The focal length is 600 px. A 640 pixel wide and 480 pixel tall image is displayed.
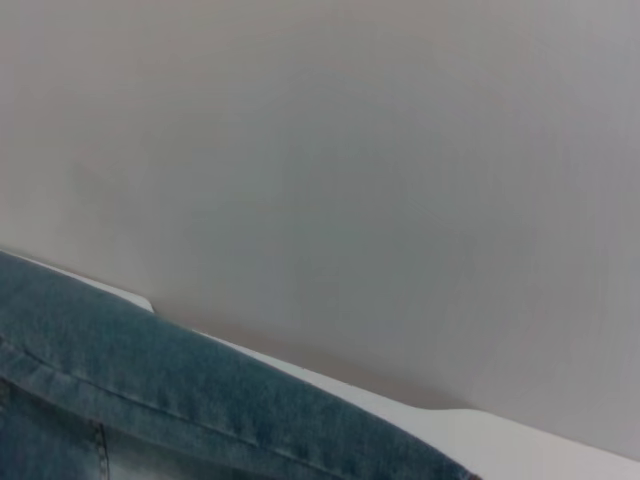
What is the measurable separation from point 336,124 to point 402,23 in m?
0.092

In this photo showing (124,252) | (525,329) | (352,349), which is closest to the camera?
(525,329)

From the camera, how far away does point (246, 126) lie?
1.691ft

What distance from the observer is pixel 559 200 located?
1.330ft

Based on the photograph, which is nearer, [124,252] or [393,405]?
[393,405]

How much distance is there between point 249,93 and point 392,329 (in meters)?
0.233

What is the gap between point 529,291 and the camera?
1.454 feet

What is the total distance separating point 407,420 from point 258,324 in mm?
185

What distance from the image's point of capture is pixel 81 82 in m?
0.601

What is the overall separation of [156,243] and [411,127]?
0.328 meters

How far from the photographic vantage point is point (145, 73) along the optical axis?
0.551 meters

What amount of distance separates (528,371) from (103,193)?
0.462 m

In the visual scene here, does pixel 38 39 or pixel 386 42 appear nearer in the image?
pixel 386 42

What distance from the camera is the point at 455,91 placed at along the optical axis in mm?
411

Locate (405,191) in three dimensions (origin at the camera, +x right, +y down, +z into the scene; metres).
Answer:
(0.060, -0.038, 0.461)

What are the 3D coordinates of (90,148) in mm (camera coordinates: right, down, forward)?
(-246, -97, 636)

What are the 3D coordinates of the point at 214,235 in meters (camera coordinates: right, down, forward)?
(-0.110, -0.006, 0.591)

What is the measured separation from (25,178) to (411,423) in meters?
0.528

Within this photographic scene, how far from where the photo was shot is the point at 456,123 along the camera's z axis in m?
0.419

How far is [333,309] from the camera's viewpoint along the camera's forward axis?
1.802ft

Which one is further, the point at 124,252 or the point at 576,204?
the point at 124,252

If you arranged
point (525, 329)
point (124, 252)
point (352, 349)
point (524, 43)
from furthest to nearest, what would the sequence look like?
point (124, 252), point (352, 349), point (525, 329), point (524, 43)

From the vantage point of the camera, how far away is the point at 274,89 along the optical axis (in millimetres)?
485
